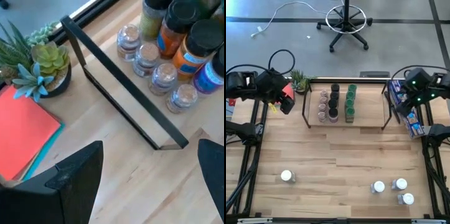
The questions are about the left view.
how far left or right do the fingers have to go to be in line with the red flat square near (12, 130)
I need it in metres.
left 0.219
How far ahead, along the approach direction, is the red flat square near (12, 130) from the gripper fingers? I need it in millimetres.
224
